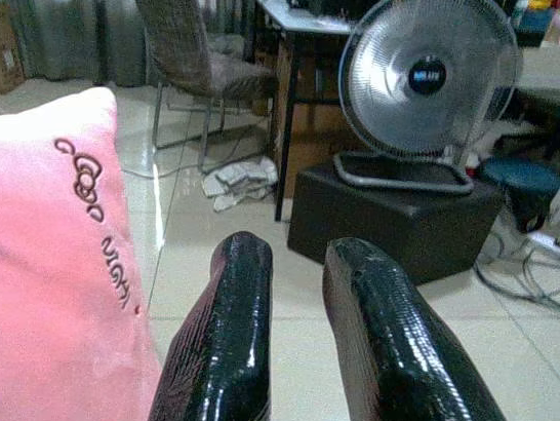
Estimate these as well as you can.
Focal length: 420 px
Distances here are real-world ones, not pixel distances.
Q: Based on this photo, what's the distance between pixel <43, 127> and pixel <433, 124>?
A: about 994 millimetres
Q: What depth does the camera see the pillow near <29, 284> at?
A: about 279 millimetres
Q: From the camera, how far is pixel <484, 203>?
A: about 1178 millimetres
